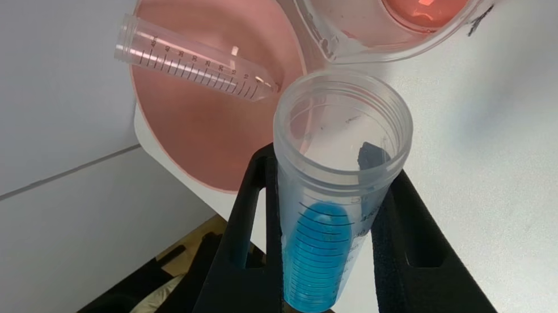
How far does the empty graduated tube at pixel x=196, y=65 lie from the point of view of this shot?
The depth is 0.249m.
How far does the container at pixel x=329, y=35 lie from the point of view of this shot?
The depth is 0.159m.
How far does the point at x=548, y=144 lie from the point of view of this shot?
The depth is 0.212m.
How far does the point at x=209, y=82 lie from the point of view of this shot?
The depth is 0.261m.
How far does the point at x=66, y=30 lie from the point of view of this shot?
The depth is 0.291m.
How far does the point at x=344, y=292 lie from the point of view of this shot?
The depth is 0.343m.
What's the depth to the point at x=309, y=188?
The depth is 0.095m.
